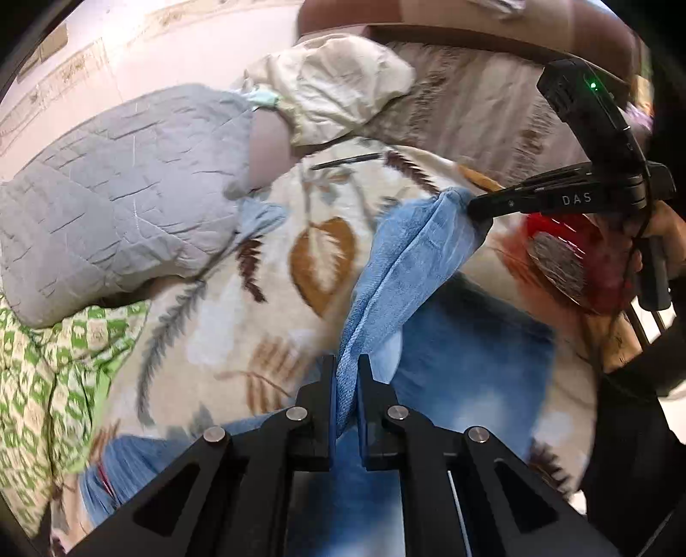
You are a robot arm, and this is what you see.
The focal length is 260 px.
For the spot at pixel [315, 458] and the leaf-patterned blanket at [274, 266], which is farther from the camera? Reply in plain English.
In this photo, of the spot at pixel [315, 458] and the leaf-patterned blanket at [274, 266], the more distant one is the leaf-patterned blanket at [274, 266].

Tell me how far it is between the leaf-patterned blanket at [274, 266] and the spot at pixel [182, 360]. Reply in plain English.
The real-world distance between the leaf-patterned blanket at [274, 266] and the spot at pixel [182, 360] is approximately 18.3 centimeters.

Checking: how far is the spot at pixel [422, 345] from my camera right now? Reply in plain English.
The spot at pixel [422, 345] sits 24.0 centimeters from the camera.

From the camera, how far is the spot at pixel [182, 360]? Reply in plain English.
From where the picture was taken, the spot at pixel [182, 360] is about 28.8 centimeters away.

how much further is the spot at pixel [433, 151] than the spot at pixel [512, 217] from the cam
Reply in plain English.
The depth of the spot at pixel [433, 151] minus the depth of the spot at pixel [512, 217] comes out to 14.3 centimeters.

What's the distance from my viewpoint to the spot at pixel [173, 183]? Reply in plain English.
Relative to the camera, the spot at pixel [173, 183] sits at a depth of 30.2 centimeters.

